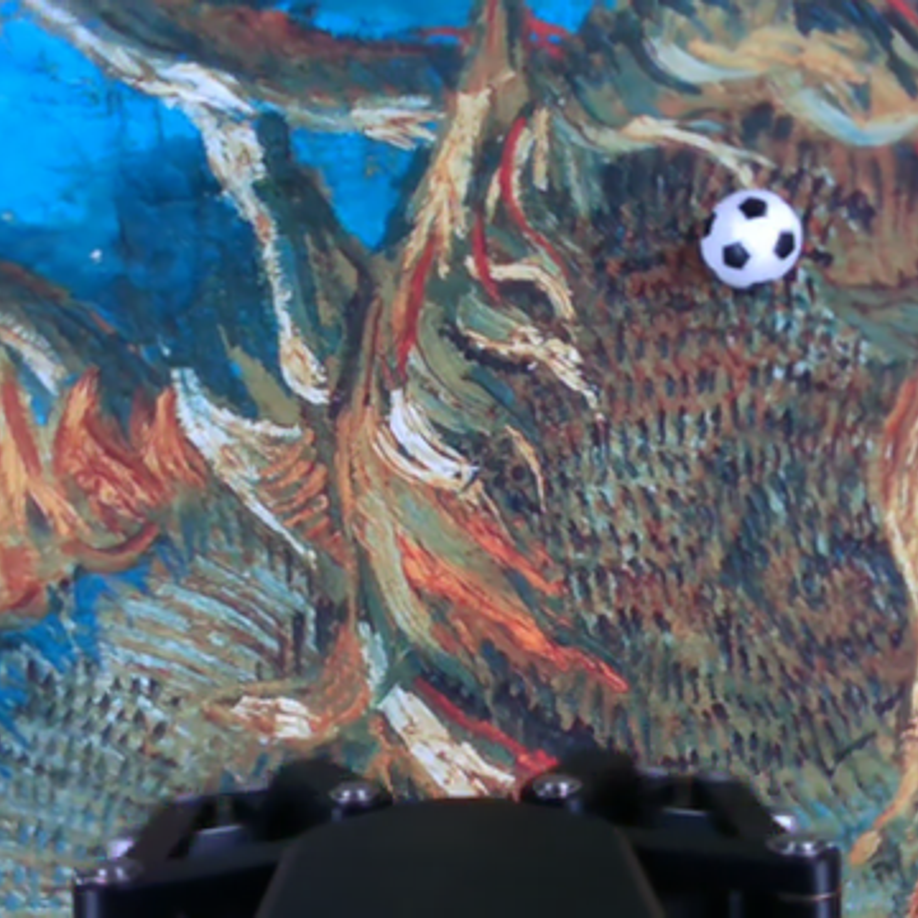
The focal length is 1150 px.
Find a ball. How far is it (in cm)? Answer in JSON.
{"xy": [756, 233], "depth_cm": 41.6}
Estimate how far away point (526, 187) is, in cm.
44.5
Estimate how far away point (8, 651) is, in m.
0.447
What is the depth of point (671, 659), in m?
0.453
